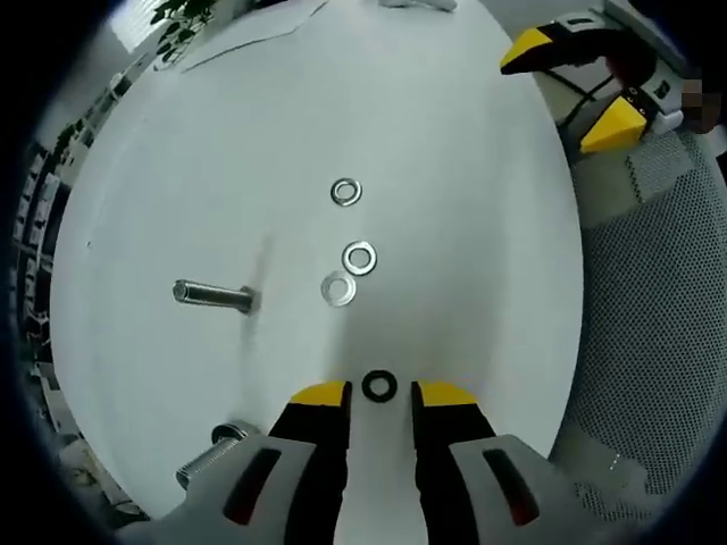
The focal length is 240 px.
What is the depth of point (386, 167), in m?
0.14
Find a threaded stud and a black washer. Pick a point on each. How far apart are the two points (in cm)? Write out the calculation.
Threaded stud: at (215, 295), depth ≈ 9.4 cm
Black washer: at (378, 385), depth ≈ 12.5 cm
Offset across the image ≈ 9.3 cm
Depth offset = 12.5 - 9.4 = 3.1 cm
Total distance = sqrt(offset across the image^2 + depth offset^2) = sqrt(9.3^2 + 3.1^2) = 9.8 cm
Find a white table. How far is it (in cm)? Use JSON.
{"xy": [454, 170], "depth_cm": 14.3}
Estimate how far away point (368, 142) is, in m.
0.15
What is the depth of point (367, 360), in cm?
12.7
